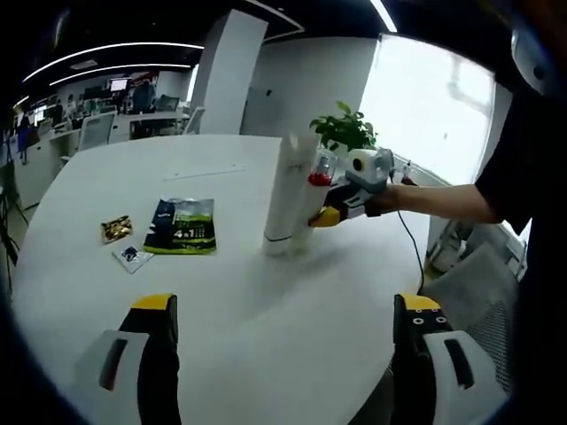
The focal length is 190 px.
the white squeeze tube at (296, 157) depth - 0.21m.
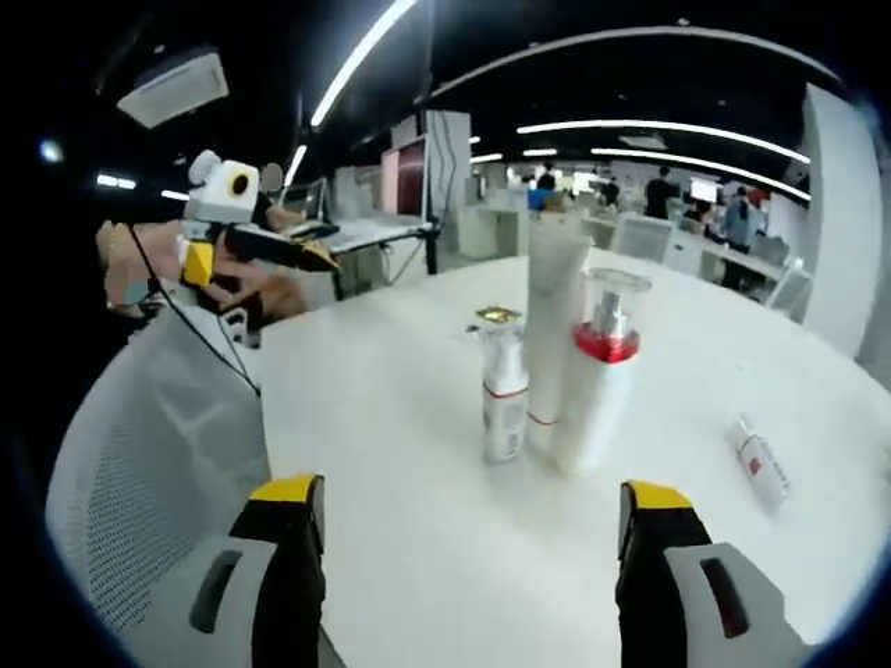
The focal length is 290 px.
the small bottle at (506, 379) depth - 0.19m.
